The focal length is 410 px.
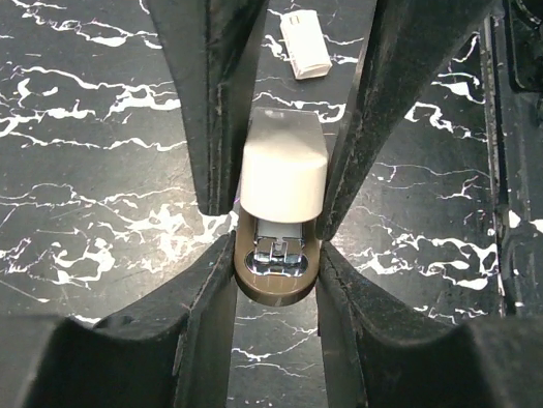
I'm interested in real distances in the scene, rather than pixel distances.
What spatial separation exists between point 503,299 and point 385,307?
309mm

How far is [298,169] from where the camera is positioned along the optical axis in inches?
3.83

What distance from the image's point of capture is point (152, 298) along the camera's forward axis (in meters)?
0.085

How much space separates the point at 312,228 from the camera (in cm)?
11.8

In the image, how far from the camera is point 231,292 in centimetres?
9.4

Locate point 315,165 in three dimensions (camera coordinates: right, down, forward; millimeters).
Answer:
(11, -9, 99)

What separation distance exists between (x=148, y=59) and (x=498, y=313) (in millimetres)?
357

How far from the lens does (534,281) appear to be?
1.106 feet

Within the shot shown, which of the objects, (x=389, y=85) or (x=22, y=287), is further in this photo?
(x=22, y=287)

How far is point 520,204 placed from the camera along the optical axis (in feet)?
1.159

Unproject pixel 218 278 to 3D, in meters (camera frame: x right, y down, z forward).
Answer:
(-0.013, 0.018, 0.099)

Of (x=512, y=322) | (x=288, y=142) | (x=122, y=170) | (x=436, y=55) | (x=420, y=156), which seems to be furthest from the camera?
(x=420, y=156)

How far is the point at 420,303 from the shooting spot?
0.319 metres

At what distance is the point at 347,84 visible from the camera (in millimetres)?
357

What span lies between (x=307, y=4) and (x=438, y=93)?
0.146 metres

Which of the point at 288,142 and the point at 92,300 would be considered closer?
the point at 288,142

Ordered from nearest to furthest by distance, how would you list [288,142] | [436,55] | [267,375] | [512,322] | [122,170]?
[512,322] < [436,55] < [288,142] < [267,375] < [122,170]

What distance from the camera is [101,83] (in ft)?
1.081

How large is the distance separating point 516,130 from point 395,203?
14.7 centimetres

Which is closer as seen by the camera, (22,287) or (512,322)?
(512,322)

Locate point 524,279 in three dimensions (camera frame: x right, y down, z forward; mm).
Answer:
(215, 64, 337)

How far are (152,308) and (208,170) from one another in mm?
39
